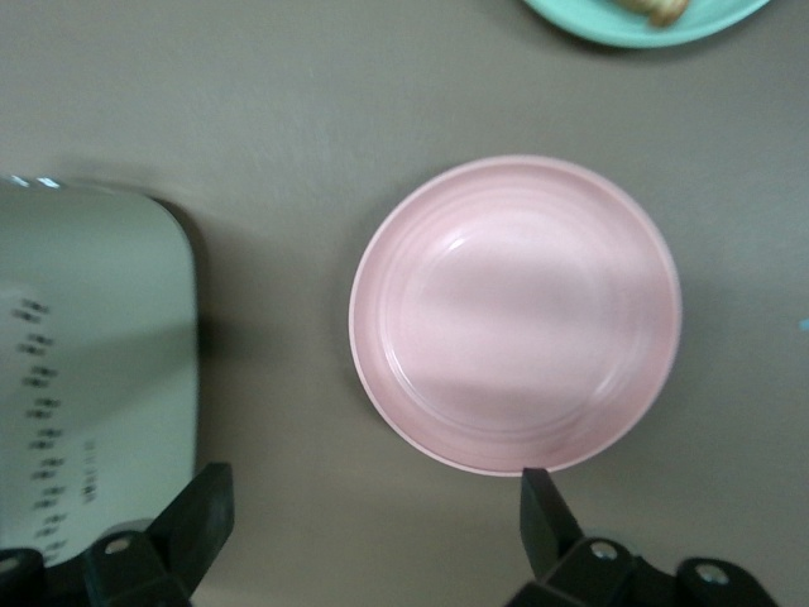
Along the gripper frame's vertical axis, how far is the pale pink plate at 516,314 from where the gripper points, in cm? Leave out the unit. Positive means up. 4.5
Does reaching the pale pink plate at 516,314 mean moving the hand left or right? right
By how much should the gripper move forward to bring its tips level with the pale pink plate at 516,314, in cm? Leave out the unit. 15.9
